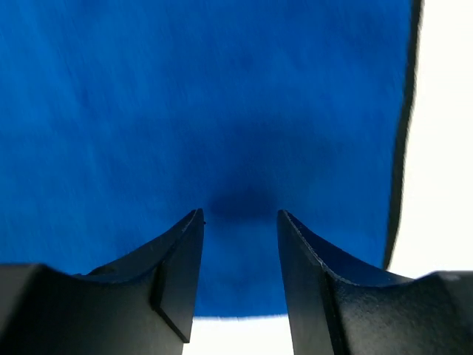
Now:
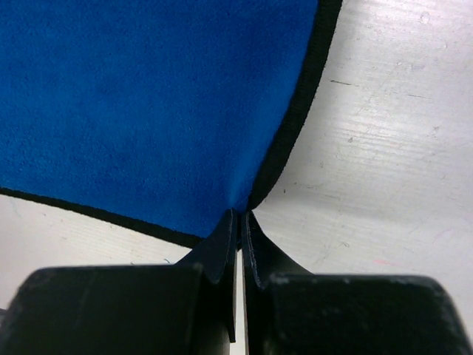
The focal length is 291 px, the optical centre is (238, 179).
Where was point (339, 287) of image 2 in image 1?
on the gripper
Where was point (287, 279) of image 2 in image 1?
on the gripper
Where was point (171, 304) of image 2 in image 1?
on the gripper
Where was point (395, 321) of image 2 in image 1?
on the gripper
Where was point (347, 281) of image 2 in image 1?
on the gripper
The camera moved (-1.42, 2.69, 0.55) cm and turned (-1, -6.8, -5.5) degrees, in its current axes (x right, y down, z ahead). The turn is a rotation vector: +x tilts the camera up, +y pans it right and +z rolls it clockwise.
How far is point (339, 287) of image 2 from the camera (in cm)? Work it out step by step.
In image 1: it moves with the camera, so can't triangulate
Estimated depth ≈ 3.2 cm
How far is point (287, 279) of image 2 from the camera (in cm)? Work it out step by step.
In image 1: it moves with the camera, so can't triangulate
Estimated depth ≈ 3.3 cm
